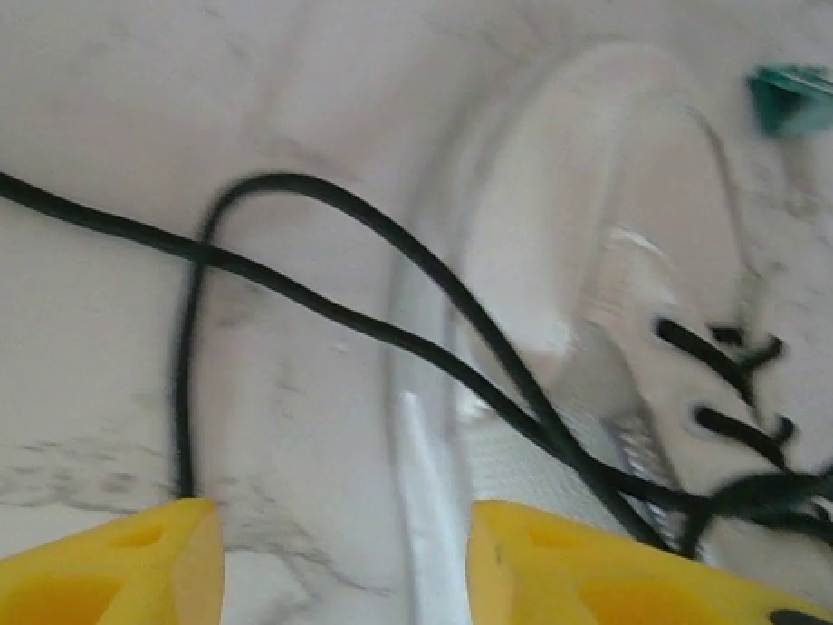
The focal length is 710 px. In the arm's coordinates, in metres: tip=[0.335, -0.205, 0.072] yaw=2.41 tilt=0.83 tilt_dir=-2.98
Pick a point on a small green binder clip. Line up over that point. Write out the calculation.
Small green binder clip: at (797, 102)
Going straight down, the gripper lands at: (182, 483)
Gap right in the picture: about 0.231 m
Gap up in the picture: about 0.128 m
Picture right, in the arm's axes = (cos(yaw), sin(yaw)) = (cos(2.41), sin(2.41)) = (-0.744, 0.668)
Picture up, in the arm's axes = (-sin(yaw), cos(yaw)) = (-0.668, -0.744)
Move = gap right * picture right + gap up * picture up = 0.231 * (-0.744, 0.668) + 0.128 * (-0.668, -0.744) = (-0.257, 0.059) m
Target = tip + move = (0.335, -0.205) + (-0.257, 0.059) = (0.078, -0.146) m
Length of the move = sqrt((-0.257)^2 + 0.059^2) = 0.264 m
Lined up already (within 0.02 m)? 0.264 >= 0.02, so no
